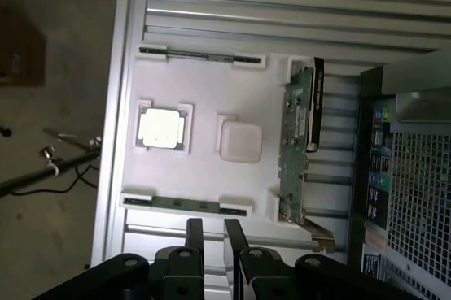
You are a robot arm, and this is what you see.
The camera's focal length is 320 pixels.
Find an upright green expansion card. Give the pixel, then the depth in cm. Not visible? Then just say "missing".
(300, 145), 30.3 centimetres
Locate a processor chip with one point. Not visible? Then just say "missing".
(160, 128)
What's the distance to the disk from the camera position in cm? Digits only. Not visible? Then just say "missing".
missing
